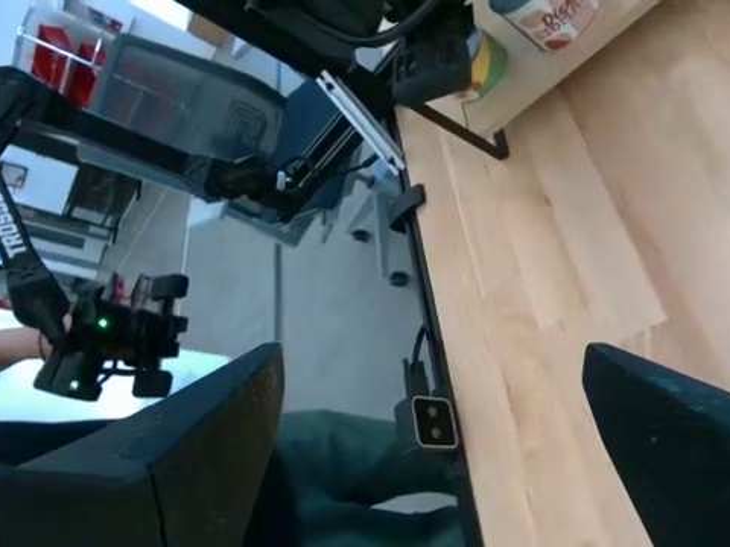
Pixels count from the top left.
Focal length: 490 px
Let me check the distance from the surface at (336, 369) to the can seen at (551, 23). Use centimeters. 189cm.
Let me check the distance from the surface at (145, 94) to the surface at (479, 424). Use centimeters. 158cm.
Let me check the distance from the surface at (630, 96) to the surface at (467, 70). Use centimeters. 14cm.
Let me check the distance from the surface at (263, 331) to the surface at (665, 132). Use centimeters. 264cm.
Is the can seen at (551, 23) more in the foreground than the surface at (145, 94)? Yes.
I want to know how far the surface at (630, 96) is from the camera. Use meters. 0.37m.
